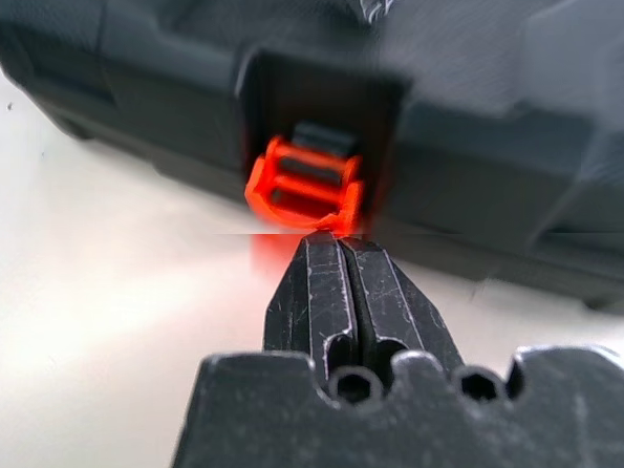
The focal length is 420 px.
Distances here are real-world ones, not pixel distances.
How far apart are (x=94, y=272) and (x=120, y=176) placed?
0.039 m

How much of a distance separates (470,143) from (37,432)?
0.443 ft

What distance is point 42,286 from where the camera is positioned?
0.444 ft

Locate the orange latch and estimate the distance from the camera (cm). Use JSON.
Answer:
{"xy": [304, 185], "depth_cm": 11.4}

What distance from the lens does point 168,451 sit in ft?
0.367

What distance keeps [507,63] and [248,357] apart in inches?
3.33

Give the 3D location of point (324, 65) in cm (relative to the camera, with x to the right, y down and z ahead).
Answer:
(0.3, -3.8, 9.5)

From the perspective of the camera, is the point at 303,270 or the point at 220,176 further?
the point at 220,176

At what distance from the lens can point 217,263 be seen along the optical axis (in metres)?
0.138

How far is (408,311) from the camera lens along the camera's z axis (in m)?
0.068

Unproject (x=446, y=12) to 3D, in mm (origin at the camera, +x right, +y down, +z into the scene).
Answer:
(33, -54, 101)

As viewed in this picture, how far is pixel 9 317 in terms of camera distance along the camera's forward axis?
13.0 cm

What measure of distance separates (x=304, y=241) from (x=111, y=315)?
77mm

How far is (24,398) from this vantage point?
0.118 m

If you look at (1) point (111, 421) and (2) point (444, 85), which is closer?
(2) point (444, 85)

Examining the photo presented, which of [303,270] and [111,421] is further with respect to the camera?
[111,421]

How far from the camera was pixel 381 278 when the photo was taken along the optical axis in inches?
2.94

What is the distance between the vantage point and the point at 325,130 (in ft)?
0.353
